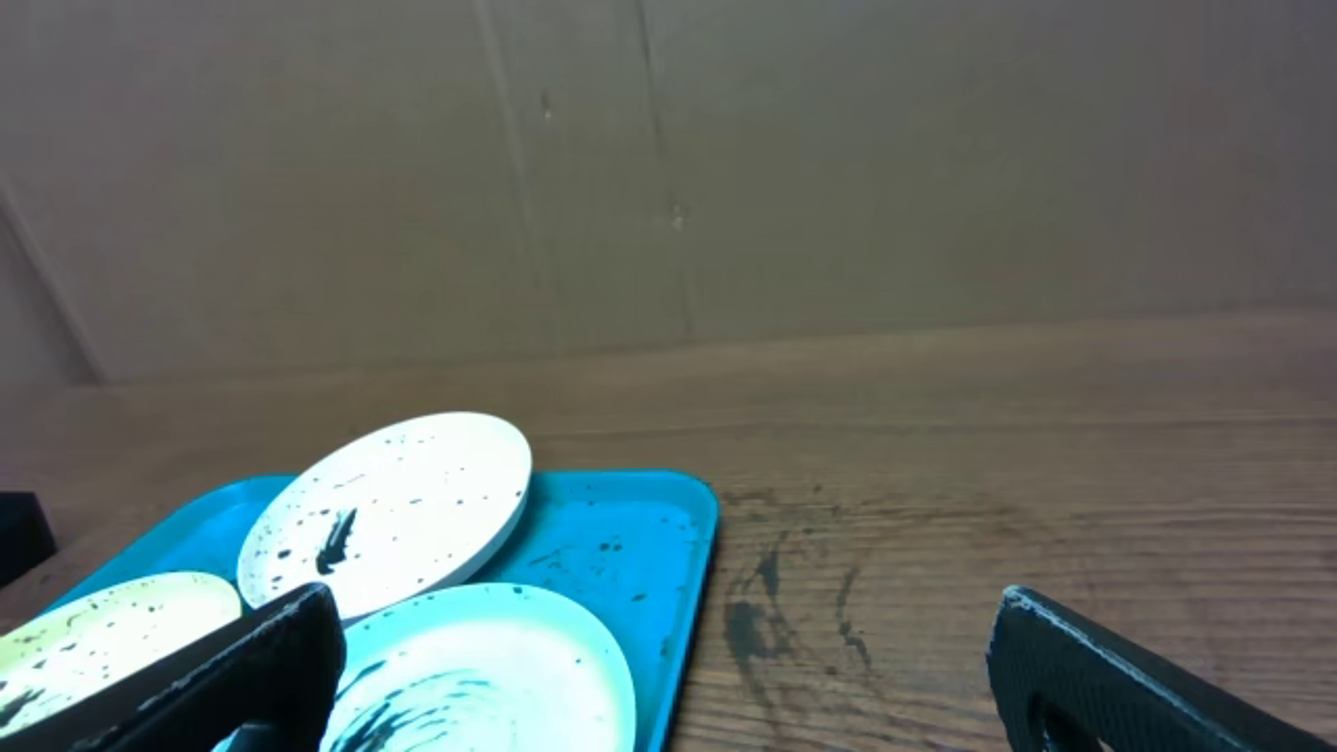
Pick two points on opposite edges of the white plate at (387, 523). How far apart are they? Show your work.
Physical size ~ 18.2 cm
Edges: (239, 566), (530, 468)
Size in pixels = sqrt((530 - 239)**2 + (566 - 468)**2) = 307 px
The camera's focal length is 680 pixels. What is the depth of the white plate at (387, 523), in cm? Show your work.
Depth = focal length * physical size / size in pixels = 680 * 18.2 / 307 = 40.3 cm
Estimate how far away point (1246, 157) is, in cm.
45.8
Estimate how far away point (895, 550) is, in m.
0.350
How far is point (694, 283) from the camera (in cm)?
61.4
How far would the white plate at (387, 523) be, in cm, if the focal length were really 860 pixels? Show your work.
Depth = focal length * physical size / size in pixels = 860 * 18.2 / 307 = 51.0 cm
